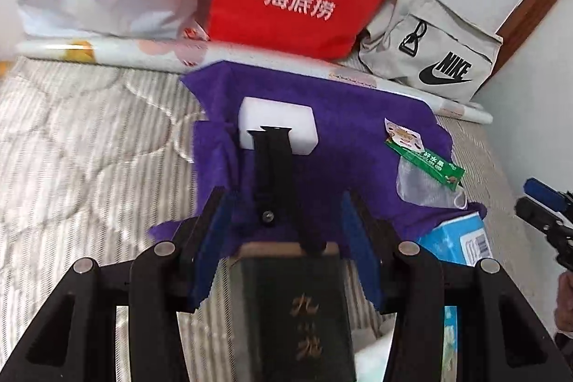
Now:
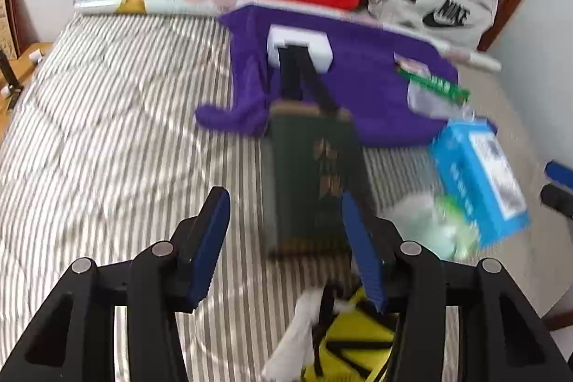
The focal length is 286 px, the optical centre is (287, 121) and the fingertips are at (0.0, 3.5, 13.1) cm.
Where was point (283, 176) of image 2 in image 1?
[255, 325]
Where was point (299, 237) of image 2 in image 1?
out of view
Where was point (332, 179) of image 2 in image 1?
[311, 340]
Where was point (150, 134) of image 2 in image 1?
[102, 246]
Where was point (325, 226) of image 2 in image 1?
out of view
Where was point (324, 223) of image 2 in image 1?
out of view
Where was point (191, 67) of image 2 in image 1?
[147, 148]
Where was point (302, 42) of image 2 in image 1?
[282, 123]
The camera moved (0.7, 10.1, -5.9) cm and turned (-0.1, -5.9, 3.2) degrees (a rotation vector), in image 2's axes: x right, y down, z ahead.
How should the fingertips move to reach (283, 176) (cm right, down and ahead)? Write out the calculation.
Match in image 1: (255, 325)
Lens distortion: too large to triangulate
Estimated depth ≈ 20.3 cm
Right of the camera = (x − centre x) × depth ÷ focal length = (283 − 287) × 20.3 ÷ 286 = -0.3 cm
Down from the camera = (y − centre y) × depth ÷ focal length = (176 − 121) × 20.3 ÷ 286 = 3.9 cm
From the fingertips = (right, down, depth) − fingertips = (-0.3, 3.9, 20.3) − (0.0, 3.5, 13.1) = (-0.3, 0.4, 7.2) cm
Between the fingers? no
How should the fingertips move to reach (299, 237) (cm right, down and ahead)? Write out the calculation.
Match in image 1: out of view, so can't triangulate
Estimated depth ≈ 17.6 cm
Right of the camera ≈ 0.8 cm
Down from the camera ≈ 7.6 cm
From the fingertips = (right, down, depth) − fingertips = (0.8, 7.6, 17.6) − (0.0, 3.5, 13.1) = (0.8, 4.1, 4.5) cm
Between the fingers? no
